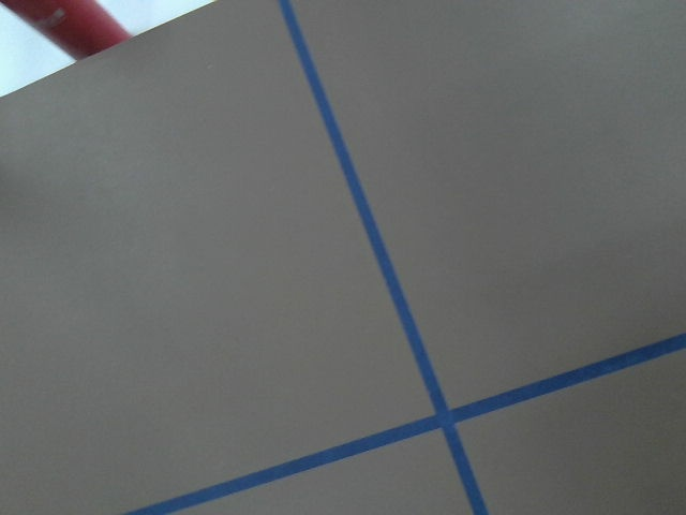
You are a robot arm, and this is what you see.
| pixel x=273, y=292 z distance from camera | 393 mm |
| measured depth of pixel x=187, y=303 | 403 mm |
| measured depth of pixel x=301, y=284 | 390 mm |
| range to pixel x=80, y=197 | 431 mm |
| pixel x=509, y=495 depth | 348 mm |
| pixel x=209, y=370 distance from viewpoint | 393 mm |
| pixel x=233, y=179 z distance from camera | 411 mm |
